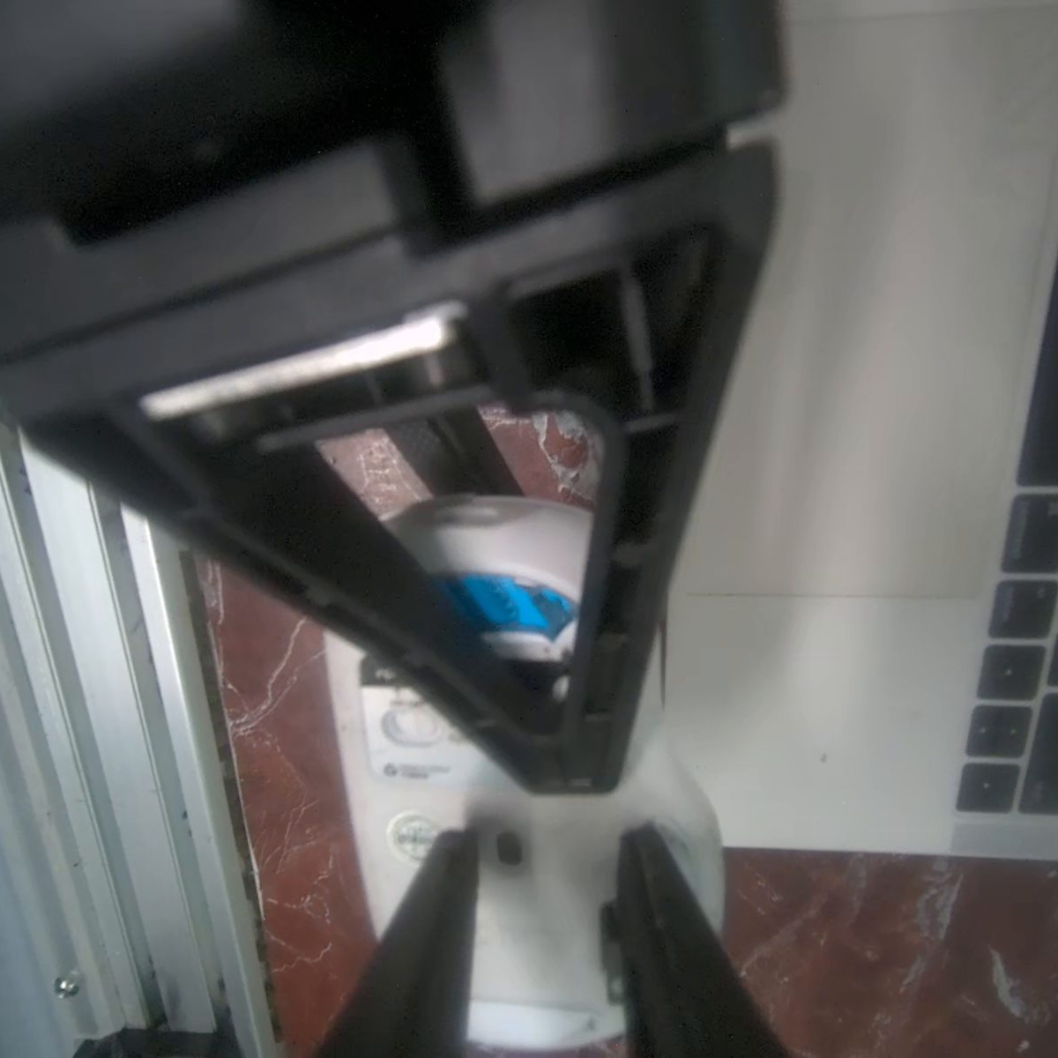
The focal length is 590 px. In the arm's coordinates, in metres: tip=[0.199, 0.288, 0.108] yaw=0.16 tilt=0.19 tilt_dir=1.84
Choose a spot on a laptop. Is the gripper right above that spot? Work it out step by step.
Laptop: at (1038, 629)
Where the gripper would land: (548, 860)
Offset right in the image ≈ 0.141 m
Offset up in the image ≈ 0.000 m
Image right, in the arm's axes = (cos(yaw), sin(yaw)) = (cos(0.16), sin(0.16)) = (0.987, 0.159)
Image up, in the arm's axes = (-sin(yaw), cos(yaw)) = (-0.159, 0.987)
Move = offset right * image right + offset up * image up = 0.141 * (0.987, 0.159) + 0.000 * (-0.159, 0.987) = (0.139, 0.022) m
Target = tip + move = (0.199, 0.288) + (0.139, 0.022) = (0.338, 0.310) m
Length of the move = sqrt(0.139^2 + 0.022^2) = 0.141 m
Lined up (within 0.02 m)? 0.141 >= 0.02, so no
